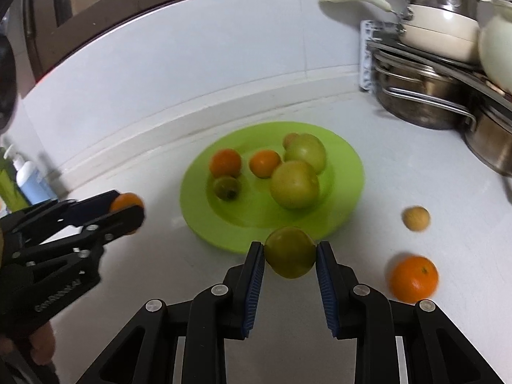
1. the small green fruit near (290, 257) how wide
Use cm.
2.7cm
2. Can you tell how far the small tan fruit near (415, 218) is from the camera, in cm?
19.7cm
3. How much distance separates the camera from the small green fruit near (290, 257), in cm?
11.2cm
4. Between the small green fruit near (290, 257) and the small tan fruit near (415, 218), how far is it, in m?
0.151m
